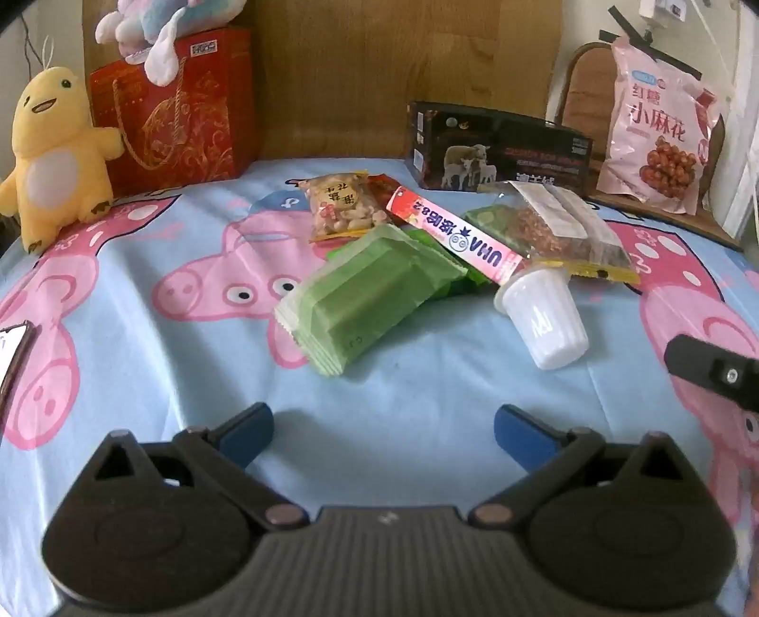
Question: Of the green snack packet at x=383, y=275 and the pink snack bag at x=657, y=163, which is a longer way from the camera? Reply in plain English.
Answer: As for the green snack packet at x=383, y=275 and the pink snack bag at x=657, y=163, the farther away is the pink snack bag.

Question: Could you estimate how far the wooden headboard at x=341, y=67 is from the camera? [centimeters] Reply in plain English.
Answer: The wooden headboard at x=341, y=67 lies at roughly 37.0 cm from the camera.

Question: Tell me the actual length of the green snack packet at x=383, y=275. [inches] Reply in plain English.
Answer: End to end, the green snack packet at x=383, y=275 spans about 3.3 in.

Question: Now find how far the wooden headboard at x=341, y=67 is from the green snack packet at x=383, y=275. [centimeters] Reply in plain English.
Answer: The segment joining the green snack packet at x=383, y=275 and the wooden headboard at x=341, y=67 has a length of 38.0 cm.

